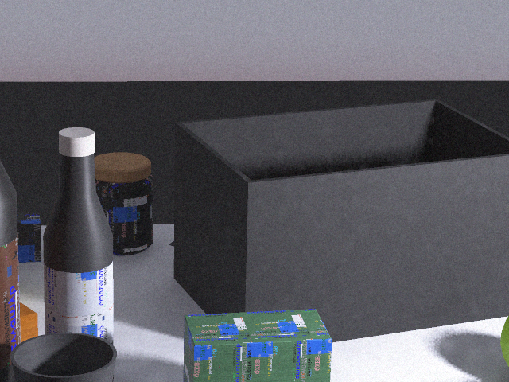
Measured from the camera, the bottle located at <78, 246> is 4 feet away.
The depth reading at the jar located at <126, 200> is 5 feet.
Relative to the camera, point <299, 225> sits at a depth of 5 feet.
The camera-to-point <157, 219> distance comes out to 15 feet.
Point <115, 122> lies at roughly 18 feet from the camera.
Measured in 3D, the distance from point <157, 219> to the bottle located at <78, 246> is 11 feet.
